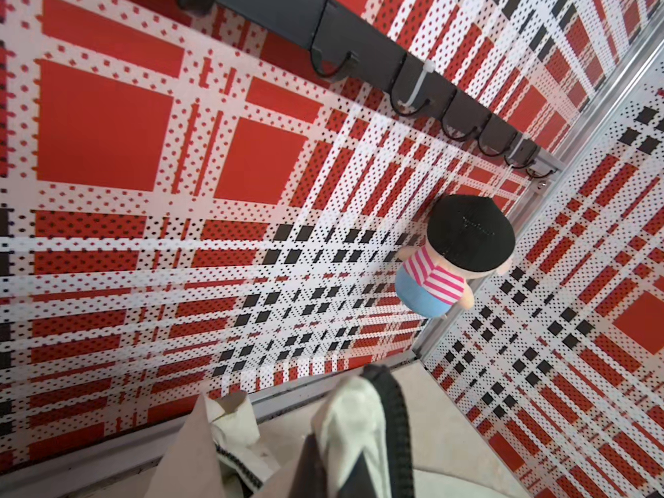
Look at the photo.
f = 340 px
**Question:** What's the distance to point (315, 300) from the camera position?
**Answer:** 0.500m

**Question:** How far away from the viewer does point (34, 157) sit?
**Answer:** 0.200m

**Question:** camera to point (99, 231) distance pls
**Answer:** 0.251m

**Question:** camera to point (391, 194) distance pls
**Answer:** 0.433m

